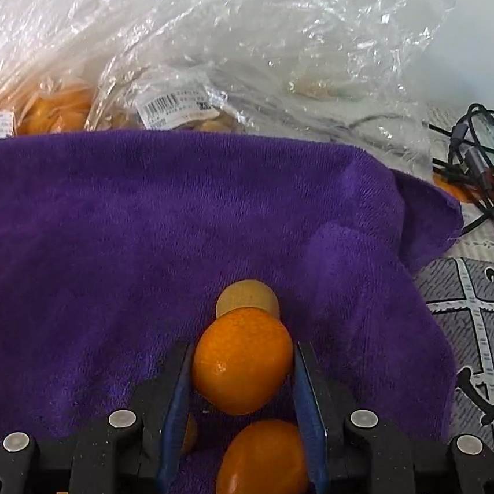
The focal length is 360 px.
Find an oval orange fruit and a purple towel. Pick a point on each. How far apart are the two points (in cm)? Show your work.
Oval orange fruit: pixel (243, 356), depth: about 10.3 cm
Purple towel: pixel (96, 249), depth: about 18.4 cm
Difference in the image plane: about 8.8 cm
Depth difference = 18.4 - 10.3 = 8.1 cm
Total distance = sqrt(difference in the image plane^2 + depth difference^2) = sqrt(8.8^2 + 8.1^2) = 12.0 cm
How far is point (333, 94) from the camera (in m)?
0.25
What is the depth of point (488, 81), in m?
0.28
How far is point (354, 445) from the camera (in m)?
0.07
